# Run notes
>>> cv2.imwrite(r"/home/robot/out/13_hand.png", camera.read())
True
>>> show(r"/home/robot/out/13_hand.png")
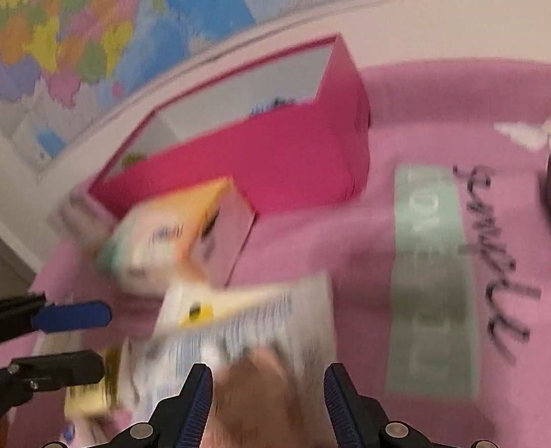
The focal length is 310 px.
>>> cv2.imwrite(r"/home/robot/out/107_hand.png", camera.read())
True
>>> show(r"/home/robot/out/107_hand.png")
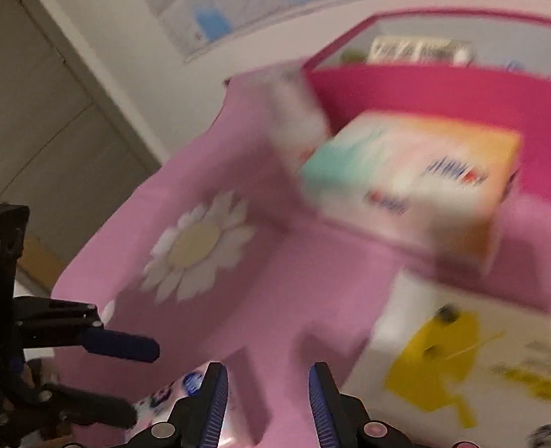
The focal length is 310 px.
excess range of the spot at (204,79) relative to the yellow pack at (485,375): 66.5 cm
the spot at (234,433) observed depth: 12.8 cm
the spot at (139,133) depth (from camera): 136.6 cm
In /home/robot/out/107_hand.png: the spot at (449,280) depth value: 15.2 cm
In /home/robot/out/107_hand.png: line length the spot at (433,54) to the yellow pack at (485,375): 18.5 cm
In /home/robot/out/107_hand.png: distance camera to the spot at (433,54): 16.1 cm
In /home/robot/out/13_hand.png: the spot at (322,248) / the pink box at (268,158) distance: 7.7 cm
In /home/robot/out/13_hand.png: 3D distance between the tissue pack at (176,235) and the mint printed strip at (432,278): 16.7 cm
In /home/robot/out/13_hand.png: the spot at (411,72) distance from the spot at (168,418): 37.0 cm
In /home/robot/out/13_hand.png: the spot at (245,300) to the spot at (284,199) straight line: 9.9 cm
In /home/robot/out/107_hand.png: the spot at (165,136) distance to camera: 133.0 cm
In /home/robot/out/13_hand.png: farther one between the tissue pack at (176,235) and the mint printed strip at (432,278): the tissue pack
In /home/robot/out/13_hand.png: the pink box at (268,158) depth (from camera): 22.9 cm
